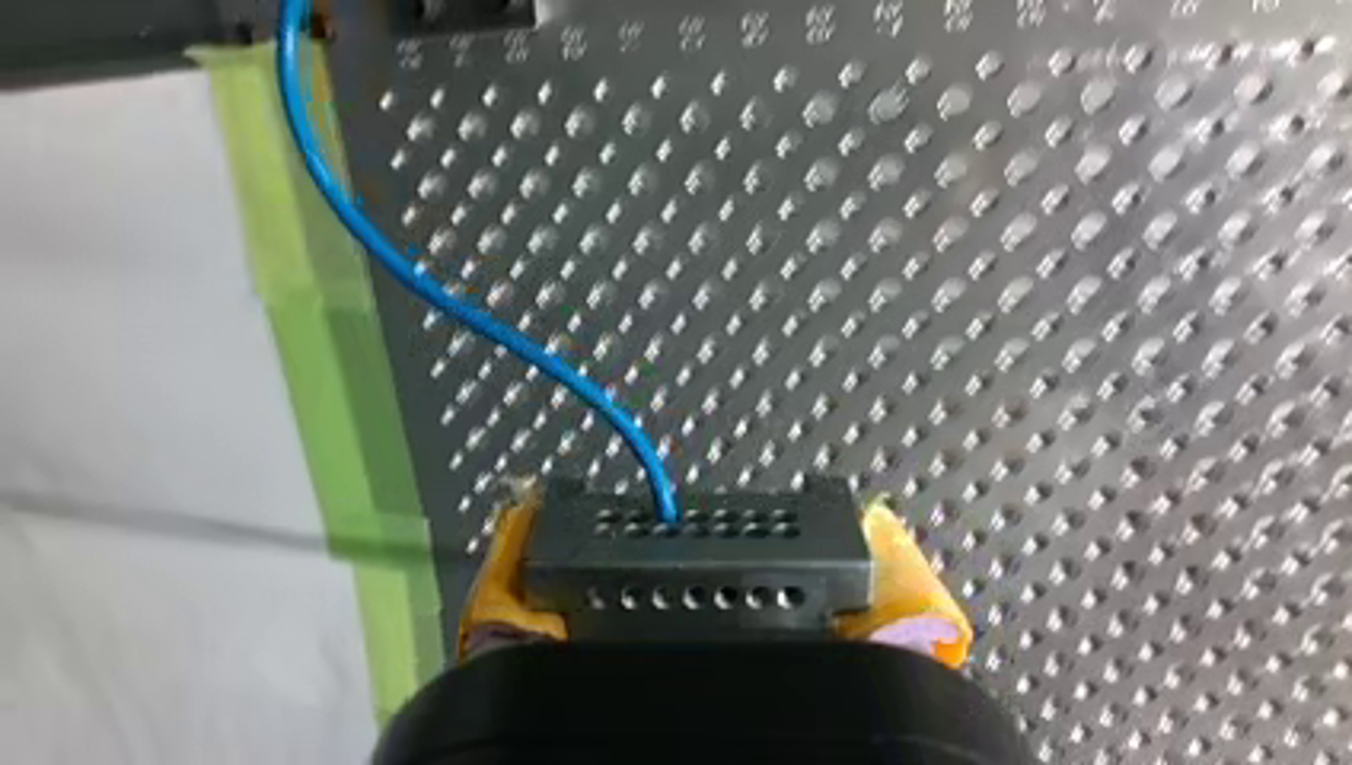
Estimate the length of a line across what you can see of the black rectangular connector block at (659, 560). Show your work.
True size ≈ 3.9 cm
Endpoints: (524, 562), (868, 558)
Apparent size = sqrt((868 - 524)^2 + (562 - 558)^2) = 344 px
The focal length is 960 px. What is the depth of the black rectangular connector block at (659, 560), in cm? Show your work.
Distance = focal length * true size / apparent size = 960 * 3.9 / 344 = 10.9 cm
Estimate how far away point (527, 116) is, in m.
0.326
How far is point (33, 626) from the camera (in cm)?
51.5
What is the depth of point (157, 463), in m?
0.437
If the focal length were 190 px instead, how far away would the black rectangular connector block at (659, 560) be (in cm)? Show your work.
Distance = focal length * true size / apparent size = 190 * 3.9 / 344 = 2.2 cm
